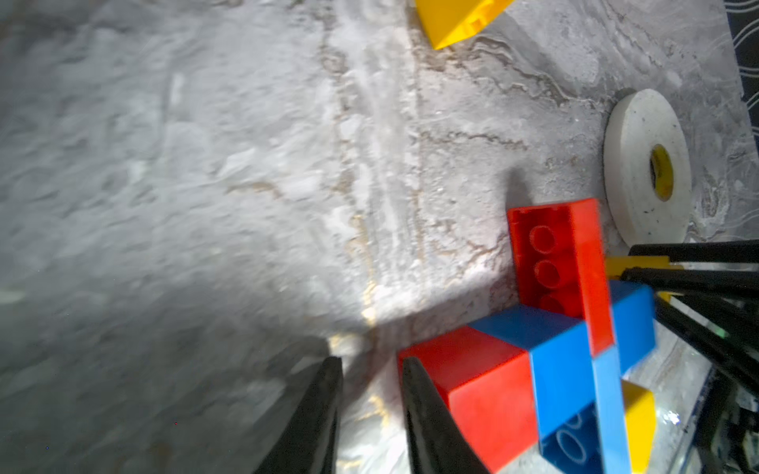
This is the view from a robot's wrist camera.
### Which way is the red-and-blue lego bar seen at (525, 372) from the fingertips, left or right, and how far?
A) 55 mm to the left
B) 55 mm to the right
B

### Which way is the white disc seen at (649, 213) from the fingertips, left or right, and how far?
A) 201 mm to the left
B) 201 mm to the right
B

### In the approach direction, what's the distance between the fingertips and the white disc seen at (649, 213)?
A) 67 mm
B) 40 mm
C) 113 mm
C

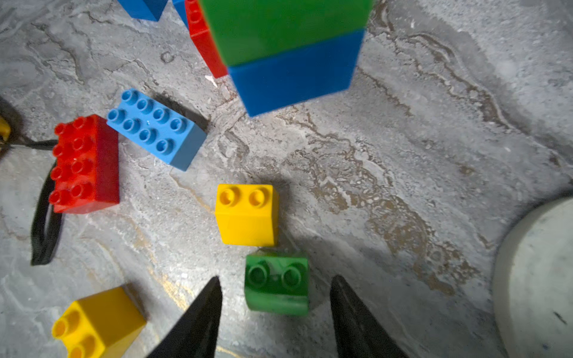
### Which way is the blue brick seen at (168, 134) from the fingertips, left or right, and how far?
A) 76 mm to the right
B) 76 mm to the left
B

### In the approach direction, what's the distance between the fingertips and the blue brick seen at (168, 134)?
A) 175 mm
B) 71 mm
C) 45 mm
D) 112 mm
B

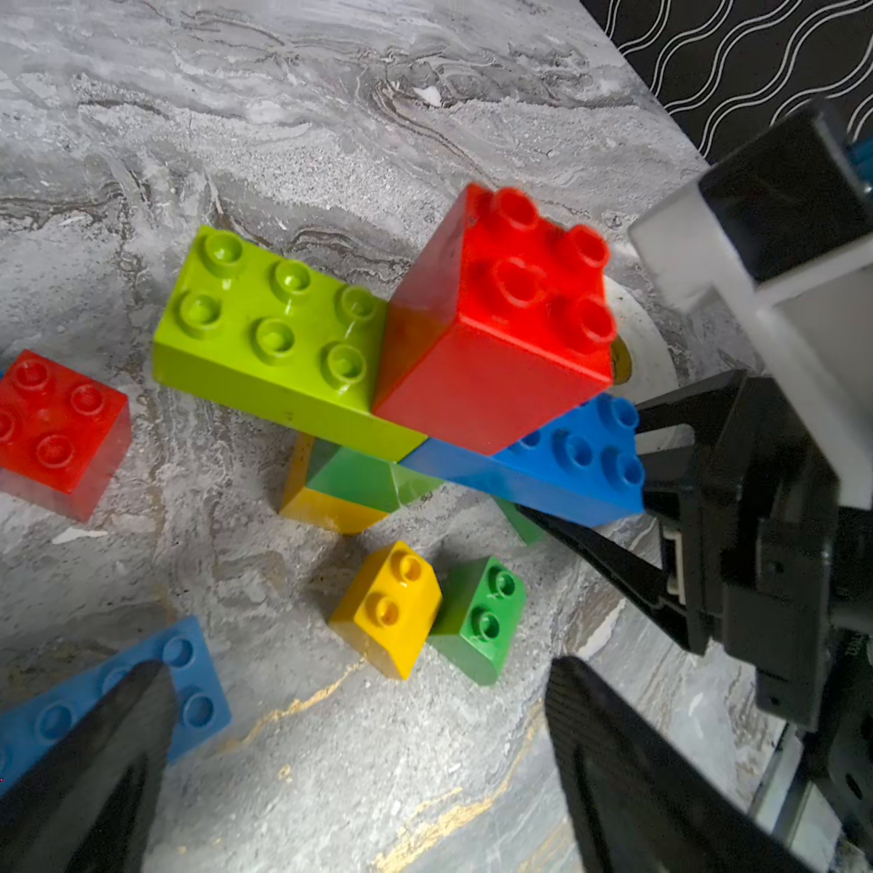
### Which way is the green brick seen at (267, 340) from the fingertips, left or right, and how far?
A) 22 mm to the right
B) 22 mm to the left
B

### In the approach direction, what's the distance between the fingertips and the green brick seen at (267, 340)?
A) 43 mm
B) 28 mm
A

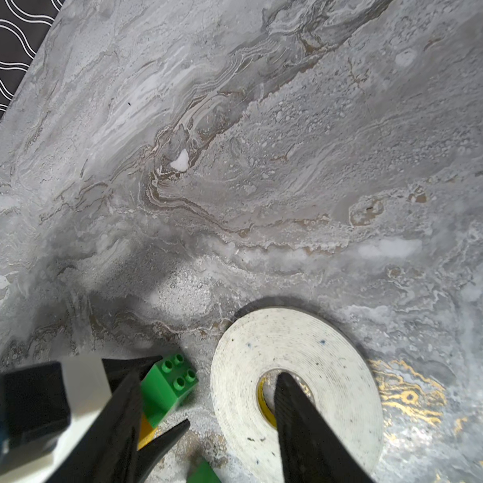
### Which way is the white tape roll from the fingertips, left or right, and how far?
A) 49 mm to the right
B) 49 mm to the left
A

### In the approach direction, what's the distance between the fingertips and the green brick seen at (169, 383)?
A) 42 mm
B) 85 mm
C) 59 mm
B

